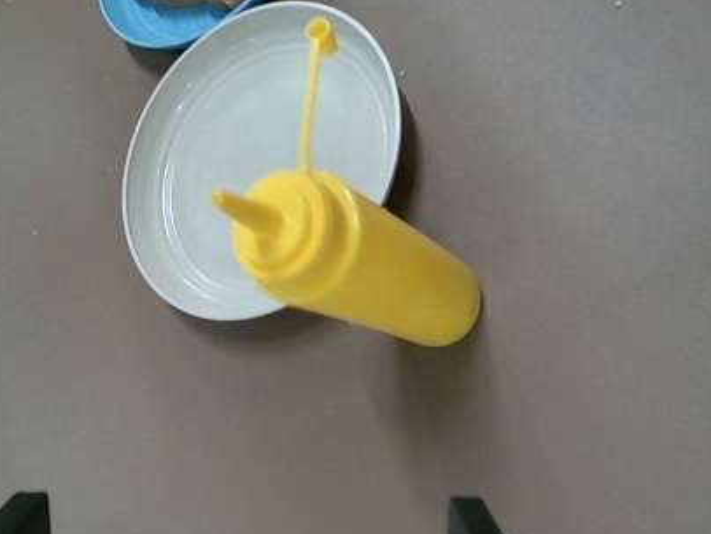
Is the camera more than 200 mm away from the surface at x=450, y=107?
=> Yes.
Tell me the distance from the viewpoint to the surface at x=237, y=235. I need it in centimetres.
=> The depth of the surface at x=237, y=235 is 22.9 cm.
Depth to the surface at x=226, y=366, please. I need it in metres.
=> The distance from the camera to the surface at x=226, y=366 is 0.405 m.
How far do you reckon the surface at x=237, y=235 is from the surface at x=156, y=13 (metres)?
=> In the real scene, the surface at x=237, y=235 and the surface at x=156, y=13 are separated by 0.342 m, point to point.
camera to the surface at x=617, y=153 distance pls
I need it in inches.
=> Measured from the camera, the surface at x=617, y=153 is 13.0 in away.
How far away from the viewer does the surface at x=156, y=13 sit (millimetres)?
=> From the viewpoint of this photo, the surface at x=156, y=13 is 498 mm away.
